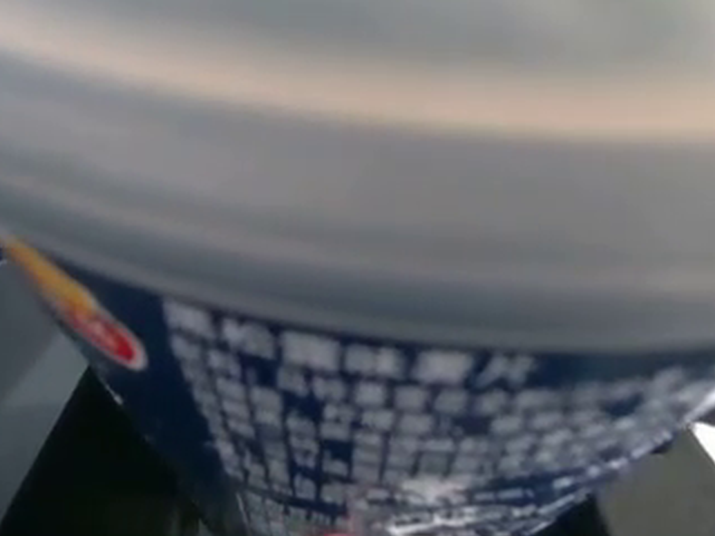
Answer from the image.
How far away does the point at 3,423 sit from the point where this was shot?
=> 10.0 inches.
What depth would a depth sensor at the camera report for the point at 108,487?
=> 2.9 inches.
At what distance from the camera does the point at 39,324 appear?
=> 11.1 inches.
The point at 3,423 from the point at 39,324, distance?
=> 1.7 inches.
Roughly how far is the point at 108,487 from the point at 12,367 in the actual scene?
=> 8.6 inches.
